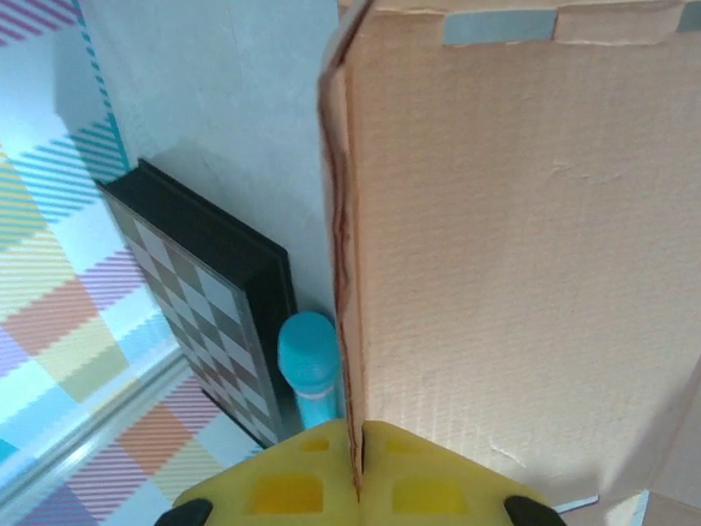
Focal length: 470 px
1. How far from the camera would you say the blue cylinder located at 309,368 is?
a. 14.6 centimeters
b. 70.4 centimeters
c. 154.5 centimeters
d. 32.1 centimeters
d
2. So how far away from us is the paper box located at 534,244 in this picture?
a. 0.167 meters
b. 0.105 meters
b
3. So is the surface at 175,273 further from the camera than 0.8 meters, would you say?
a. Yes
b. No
b
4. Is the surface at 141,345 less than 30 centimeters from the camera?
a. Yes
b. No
b
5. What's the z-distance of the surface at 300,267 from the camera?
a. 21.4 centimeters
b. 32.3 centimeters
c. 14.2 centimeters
b
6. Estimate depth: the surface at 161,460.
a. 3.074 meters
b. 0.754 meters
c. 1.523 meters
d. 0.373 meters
b
